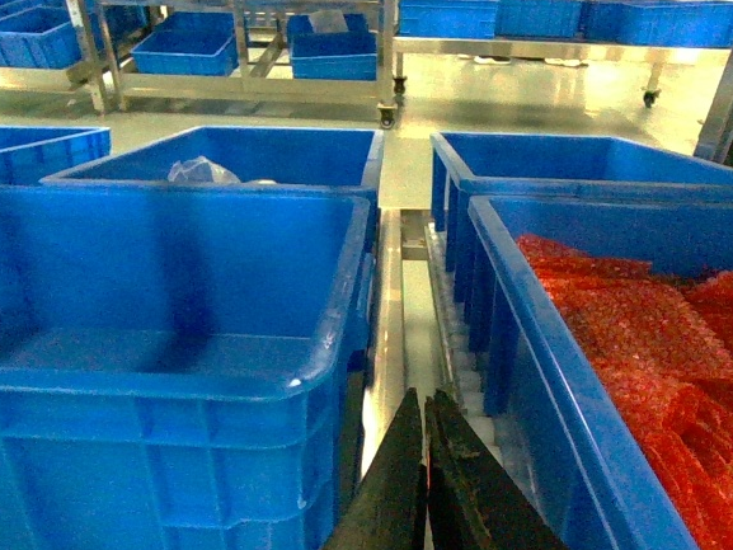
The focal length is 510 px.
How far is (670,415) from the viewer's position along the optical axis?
30.4cm

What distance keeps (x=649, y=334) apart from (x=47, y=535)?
0.41 metres

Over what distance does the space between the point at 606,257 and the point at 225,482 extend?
443mm

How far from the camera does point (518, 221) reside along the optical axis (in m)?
0.51

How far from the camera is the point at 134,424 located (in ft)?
0.69

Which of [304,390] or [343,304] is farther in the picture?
[343,304]

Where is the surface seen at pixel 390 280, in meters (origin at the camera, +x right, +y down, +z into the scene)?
(0.036, 0.007, 0.732)

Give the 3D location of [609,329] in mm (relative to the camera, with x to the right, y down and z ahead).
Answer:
(193, 43, 399)

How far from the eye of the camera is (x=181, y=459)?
218 mm

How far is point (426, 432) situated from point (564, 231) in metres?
0.47

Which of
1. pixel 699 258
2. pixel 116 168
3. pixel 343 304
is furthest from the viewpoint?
pixel 116 168

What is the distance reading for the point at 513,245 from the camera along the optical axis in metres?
0.38

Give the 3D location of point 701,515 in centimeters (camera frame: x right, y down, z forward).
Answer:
(14.9, 10.7, 22.1)

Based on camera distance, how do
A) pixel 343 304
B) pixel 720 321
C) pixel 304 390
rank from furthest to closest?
pixel 720 321
pixel 343 304
pixel 304 390

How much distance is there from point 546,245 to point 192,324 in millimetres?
382

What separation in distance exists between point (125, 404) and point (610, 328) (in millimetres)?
351

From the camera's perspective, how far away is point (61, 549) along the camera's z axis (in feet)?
0.81

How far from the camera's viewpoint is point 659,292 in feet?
1.42

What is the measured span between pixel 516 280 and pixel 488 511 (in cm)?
26.0

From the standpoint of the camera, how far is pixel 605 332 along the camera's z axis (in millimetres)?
396

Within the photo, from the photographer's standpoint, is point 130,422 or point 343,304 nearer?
point 130,422

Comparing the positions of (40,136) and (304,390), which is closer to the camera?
(304,390)

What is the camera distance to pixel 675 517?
150mm
